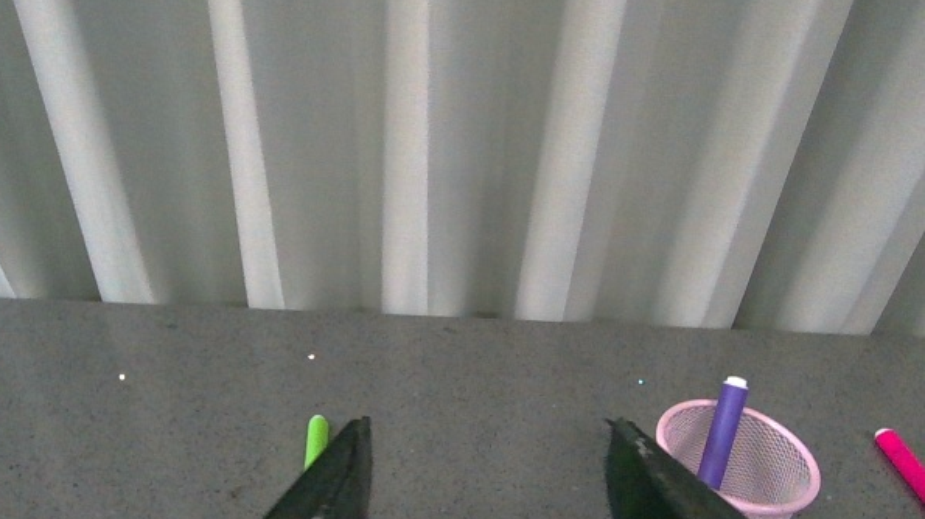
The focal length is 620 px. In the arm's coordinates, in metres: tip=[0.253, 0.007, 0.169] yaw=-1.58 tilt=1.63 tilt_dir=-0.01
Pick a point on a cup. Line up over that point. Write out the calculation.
Cup: at (753, 468)
Where the gripper would land: below the image
Gap right in the image ≈ 0.210 m
Gap up in the image ≈ 0.233 m
Image right, in the arm's axes = (cos(yaw), sin(yaw)) = (cos(-1.58), sin(-1.58)) = (-0.009, -1.000)
Image up, in the arm's axes = (-sin(yaw), cos(yaw)) = (1.000, -0.009)
Move = gap right × image right + gap up × image up = 0.210 × (-0.009, -1.000) + 0.233 × (1.000, -0.009) = (0.231, -0.212) m
Goal = tip + move = (0.253, 0.007) + (0.231, -0.212) = (0.484, -0.205) m
Distance to move = √(0.231² + (-0.212)²) = 0.314 m
Lined up before moving (within 0.02 m)? 0.314 ≥ 0.02, so no
